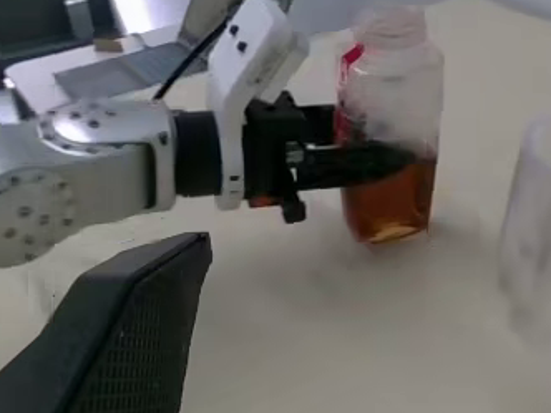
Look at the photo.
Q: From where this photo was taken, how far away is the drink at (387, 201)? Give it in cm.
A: 40.8 cm
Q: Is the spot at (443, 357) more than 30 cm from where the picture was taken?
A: yes
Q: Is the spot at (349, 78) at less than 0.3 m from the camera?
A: no
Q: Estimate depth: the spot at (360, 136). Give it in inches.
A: 15.0 in
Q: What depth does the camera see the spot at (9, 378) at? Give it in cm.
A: 6.7 cm
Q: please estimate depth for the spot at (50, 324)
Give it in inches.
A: 2.9 in
